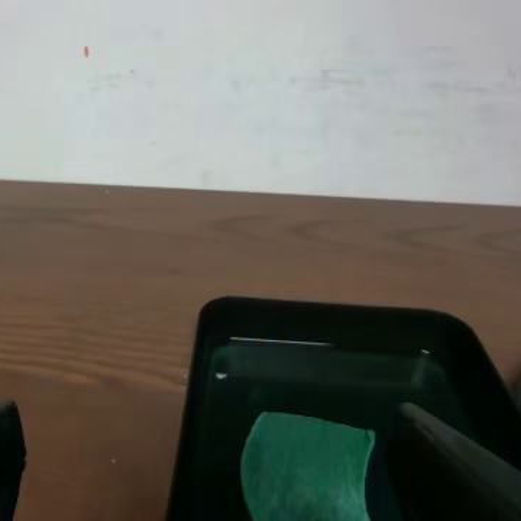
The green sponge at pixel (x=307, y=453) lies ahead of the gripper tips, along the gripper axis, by 4 inches.
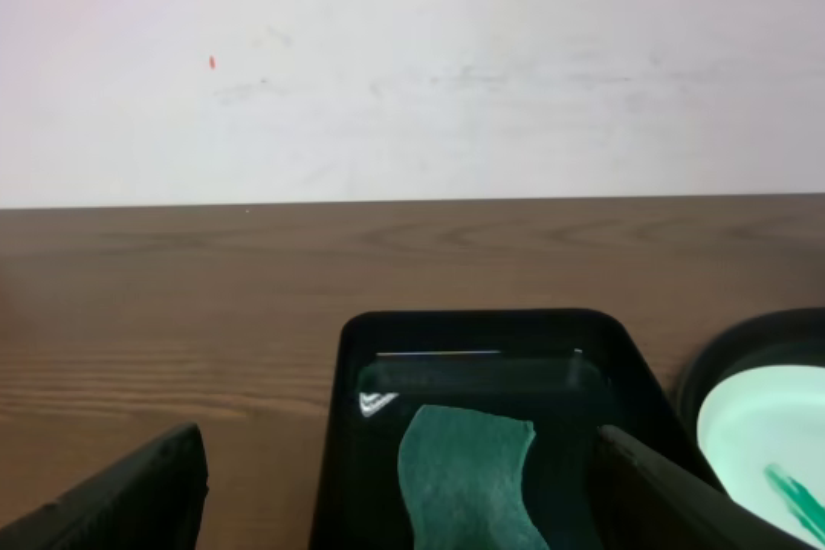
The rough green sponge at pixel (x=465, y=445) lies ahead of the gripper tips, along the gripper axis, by 5 inches.
